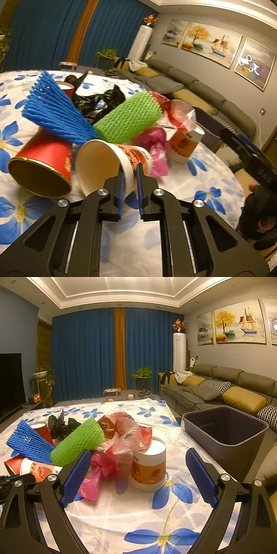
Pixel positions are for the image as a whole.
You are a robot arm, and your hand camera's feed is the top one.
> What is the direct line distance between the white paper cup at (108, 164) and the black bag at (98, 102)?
8 inches.
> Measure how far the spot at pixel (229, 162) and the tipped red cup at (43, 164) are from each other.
32 inches.
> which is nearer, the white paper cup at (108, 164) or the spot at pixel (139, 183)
The spot at pixel (139, 183).
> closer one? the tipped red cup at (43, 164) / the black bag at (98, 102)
The tipped red cup.
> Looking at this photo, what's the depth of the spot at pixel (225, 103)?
62 inches.
